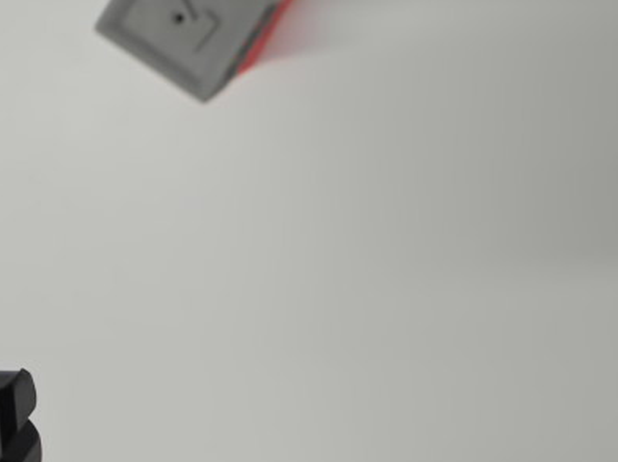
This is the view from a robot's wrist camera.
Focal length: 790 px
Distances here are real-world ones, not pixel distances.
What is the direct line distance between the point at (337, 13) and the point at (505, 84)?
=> 10.1 cm
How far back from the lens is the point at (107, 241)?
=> 48.2 cm
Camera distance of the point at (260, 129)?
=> 45.2 cm
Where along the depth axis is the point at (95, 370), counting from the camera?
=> 50.9 cm
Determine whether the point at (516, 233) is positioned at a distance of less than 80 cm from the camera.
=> Yes
